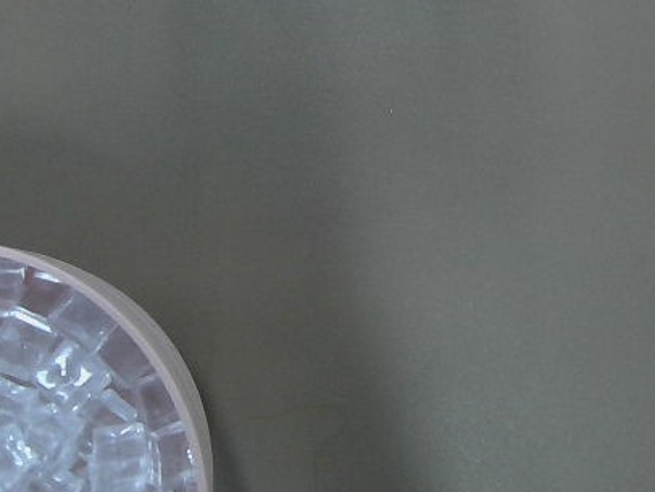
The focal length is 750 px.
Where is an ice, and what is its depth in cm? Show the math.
Pixel: (120, 460)
Edges: (87, 466), (151, 457)
Span in the image = sqrt((151 - 87)**2 + (466 - 457)**2) = 65 px
True span ~ 2.7 cm
Depth = focal length * true span / span in the image = 750 * 2.7 / 65 = 31.2 cm
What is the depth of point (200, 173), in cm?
37.0
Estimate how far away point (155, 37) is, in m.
0.370
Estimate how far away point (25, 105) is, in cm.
37.6
